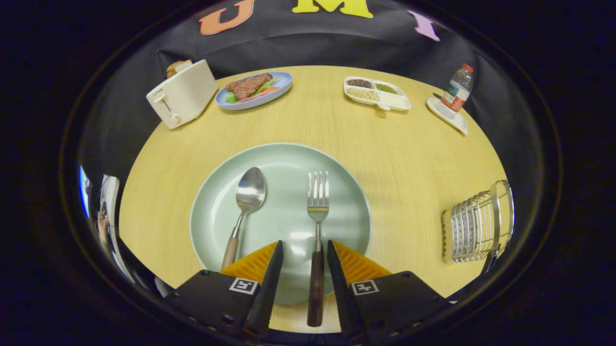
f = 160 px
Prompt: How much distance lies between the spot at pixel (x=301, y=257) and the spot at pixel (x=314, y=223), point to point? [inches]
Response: 1.8

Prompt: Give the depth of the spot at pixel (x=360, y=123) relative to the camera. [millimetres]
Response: 259

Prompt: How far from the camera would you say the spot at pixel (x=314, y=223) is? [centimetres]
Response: 16.4

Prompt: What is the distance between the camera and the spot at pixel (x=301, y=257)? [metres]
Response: 0.143

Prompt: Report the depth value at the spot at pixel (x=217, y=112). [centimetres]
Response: 30.6

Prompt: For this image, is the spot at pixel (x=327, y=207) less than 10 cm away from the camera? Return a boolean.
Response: False

